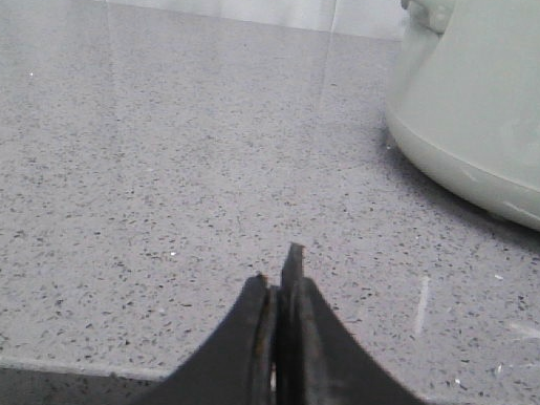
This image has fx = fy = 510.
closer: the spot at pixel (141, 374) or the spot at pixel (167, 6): the spot at pixel (141, 374)
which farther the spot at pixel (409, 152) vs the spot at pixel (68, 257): the spot at pixel (409, 152)
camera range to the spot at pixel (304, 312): 3.6 inches
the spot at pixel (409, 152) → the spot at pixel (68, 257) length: 8.1 inches
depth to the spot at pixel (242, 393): 2.5 inches
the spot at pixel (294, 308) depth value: 4.0 inches
